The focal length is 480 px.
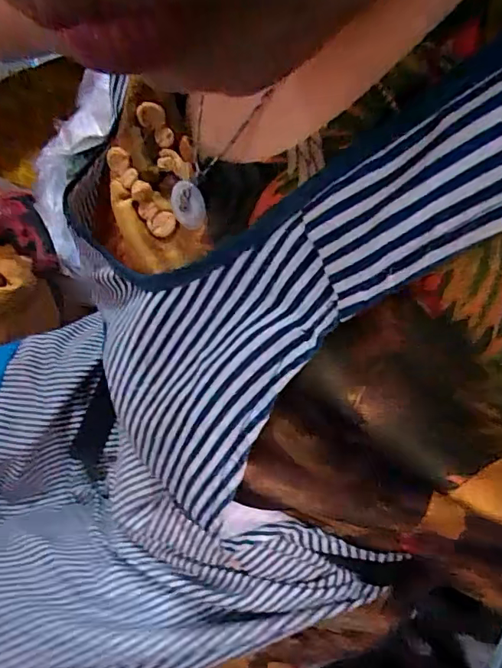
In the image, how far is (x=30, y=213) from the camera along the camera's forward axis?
79.6 cm

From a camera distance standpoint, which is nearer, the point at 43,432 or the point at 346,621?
the point at 346,621

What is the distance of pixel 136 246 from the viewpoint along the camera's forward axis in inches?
8.72

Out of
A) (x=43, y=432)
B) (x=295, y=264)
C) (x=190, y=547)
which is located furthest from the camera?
(x=43, y=432)

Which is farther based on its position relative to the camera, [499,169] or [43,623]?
[43,623]

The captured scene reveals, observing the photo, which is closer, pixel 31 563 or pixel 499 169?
pixel 499 169

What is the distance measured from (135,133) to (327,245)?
0.131 meters

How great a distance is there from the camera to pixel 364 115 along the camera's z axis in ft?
0.422

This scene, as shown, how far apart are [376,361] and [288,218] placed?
0.173 feet

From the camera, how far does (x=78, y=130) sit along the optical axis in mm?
902

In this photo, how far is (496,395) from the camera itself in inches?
4.49

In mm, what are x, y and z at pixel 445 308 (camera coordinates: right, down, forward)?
(49, -6, 120)

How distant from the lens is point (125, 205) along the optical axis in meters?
0.228

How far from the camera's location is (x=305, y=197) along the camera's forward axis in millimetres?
147

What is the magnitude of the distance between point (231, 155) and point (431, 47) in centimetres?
8.4

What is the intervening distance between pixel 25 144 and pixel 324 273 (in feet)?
4.476

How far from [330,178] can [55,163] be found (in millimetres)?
914

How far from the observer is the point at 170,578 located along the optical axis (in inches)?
14.65

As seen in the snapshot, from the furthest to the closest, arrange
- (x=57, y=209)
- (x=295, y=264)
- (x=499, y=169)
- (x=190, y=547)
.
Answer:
(x=57, y=209) > (x=190, y=547) > (x=295, y=264) > (x=499, y=169)

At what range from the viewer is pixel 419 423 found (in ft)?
0.444

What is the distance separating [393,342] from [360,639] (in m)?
0.343

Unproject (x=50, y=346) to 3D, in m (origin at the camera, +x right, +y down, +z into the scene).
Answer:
(-0.207, 0.013, 0.496)

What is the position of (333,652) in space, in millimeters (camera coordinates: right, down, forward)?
(67, 260, 390)
